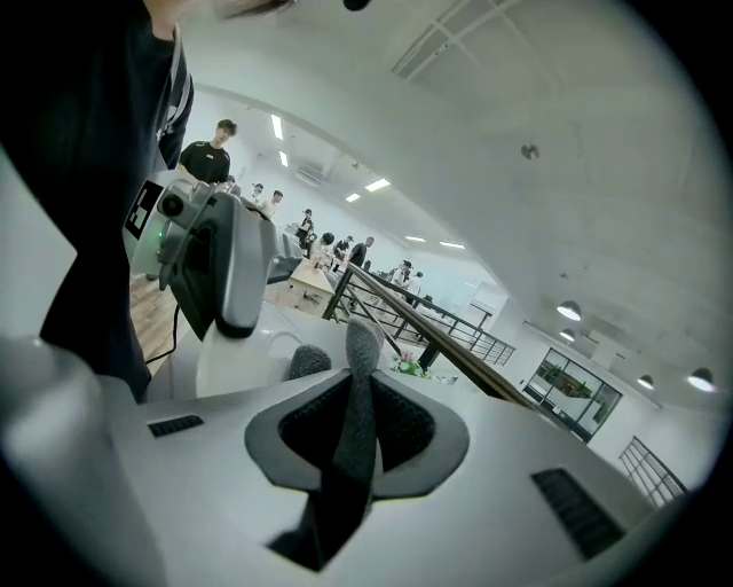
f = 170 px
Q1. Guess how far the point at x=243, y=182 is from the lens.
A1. Maybe 514 centimetres.

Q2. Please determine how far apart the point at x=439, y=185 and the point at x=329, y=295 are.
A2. My estimate is 198 centimetres.

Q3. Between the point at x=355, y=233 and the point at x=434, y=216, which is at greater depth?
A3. The point at x=355, y=233 is further.

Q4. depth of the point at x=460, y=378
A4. 403 centimetres, roughly.

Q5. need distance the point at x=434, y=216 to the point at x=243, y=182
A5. I'd say 684 centimetres.

